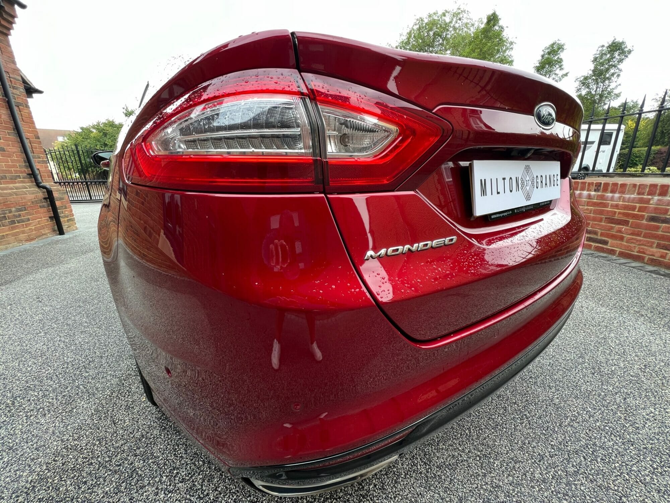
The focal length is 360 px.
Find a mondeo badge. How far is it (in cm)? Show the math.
Location: (410, 247)
Edge pixels: (365, 256), (455, 239)
Size in pixels = sqrt((455 - 365)^2 + (256 - 239)^2) = 92 px
Physical size: about 16.8 cm
Distance from the camera = focal length * physical size / size in pixels = 360 * 16.8 / 92 = 65.7 cm
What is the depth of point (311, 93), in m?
0.589
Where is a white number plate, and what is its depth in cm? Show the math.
Location: (512, 184)
Edge pixels: (472, 190), (560, 177)
Size in pixels = sqrt((560 - 472)^2 + (190 - 177)^2) = 89 px
Physical size: about 20.6 cm
Distance from the camera = focal length * physical size / size in pixels = 360 * 20.6 / 89 = 83.3 cm
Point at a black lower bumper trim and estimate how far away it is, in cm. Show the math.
Location: (398, 446)
Edge pixels: (238, 476), (570, 312)
Size in pixels = sqrt((570 - 238)^2 + (476 - 312)^2) = 370 px
Physical size: about 75.0 cm
Distance from the camera = focal length * physical size / size in pixels = 360 * 75.0 / 370 = 73.0 cm
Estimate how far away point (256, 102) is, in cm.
59.5
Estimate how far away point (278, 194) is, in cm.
58.4
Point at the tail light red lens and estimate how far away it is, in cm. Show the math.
Location: (282, 136)
Edge pixels: (132, 145), (445, 128)
Size in pixels = sqrt((445 - 132)^2 + (145 - 128)^2) = 313 px
Physical size: about 53.1 cm
Distance from the camera = focal length * physical size / size in pixels = 360 * 53.1 / 313 = 61.1 cm
